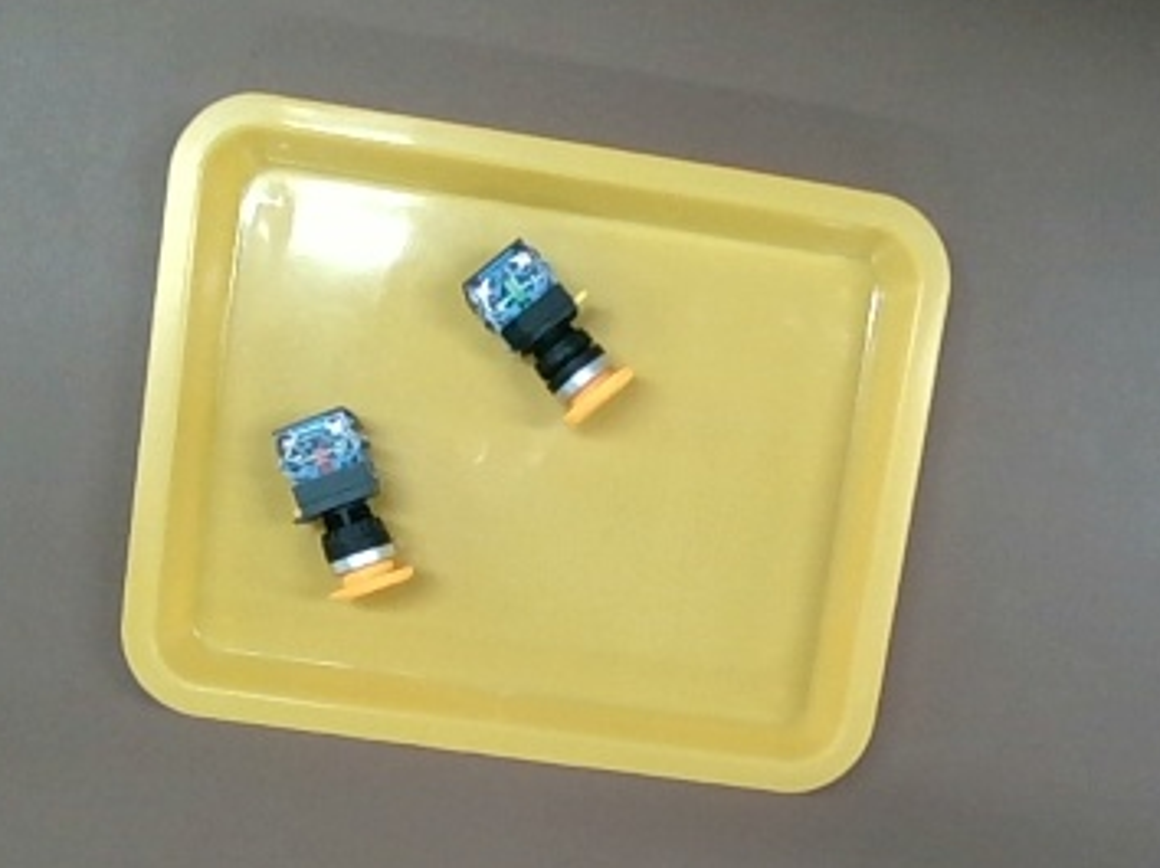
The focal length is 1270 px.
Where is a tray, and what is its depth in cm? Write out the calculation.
Location: (653, 587)
Opposite edges: (149, 393), (908, 502)
Apparent size = sqrt((908 - 149)^2 + (502 - 393)^2) = 767 px
Actual size ≈ 33.0 cm
Distance from the camera = focal length * actual size / apparent size = 1270 * 33.0 / 767 = 54.6 cm
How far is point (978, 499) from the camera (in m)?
0.585
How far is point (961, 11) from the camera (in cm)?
55.9
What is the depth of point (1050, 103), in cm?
56.6
